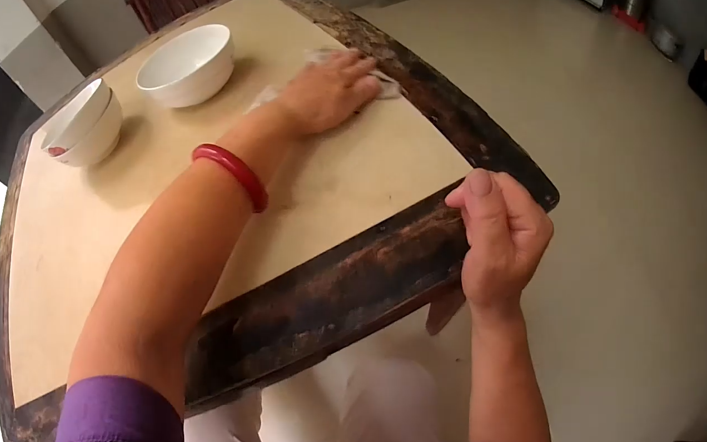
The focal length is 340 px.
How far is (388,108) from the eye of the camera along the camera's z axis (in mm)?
347

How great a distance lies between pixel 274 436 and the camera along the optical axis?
0.78 metres

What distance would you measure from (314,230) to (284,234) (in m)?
0.03

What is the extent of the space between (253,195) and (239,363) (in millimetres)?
132

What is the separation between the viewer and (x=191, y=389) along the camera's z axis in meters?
0.23

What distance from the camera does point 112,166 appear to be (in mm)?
385

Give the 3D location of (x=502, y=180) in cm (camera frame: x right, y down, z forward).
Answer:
(9.2, -2.6, 19.5)

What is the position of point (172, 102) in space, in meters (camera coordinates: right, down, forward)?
(-0.210, -0.149, 0.352)

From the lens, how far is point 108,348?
0.452ft

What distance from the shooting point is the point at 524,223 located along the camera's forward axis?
19.1 centimetres

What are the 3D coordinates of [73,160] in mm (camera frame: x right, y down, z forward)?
(-351, -90, 324)

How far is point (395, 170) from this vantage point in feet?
1.00

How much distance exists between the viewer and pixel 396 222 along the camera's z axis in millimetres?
284

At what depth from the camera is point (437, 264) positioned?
262 millimetres
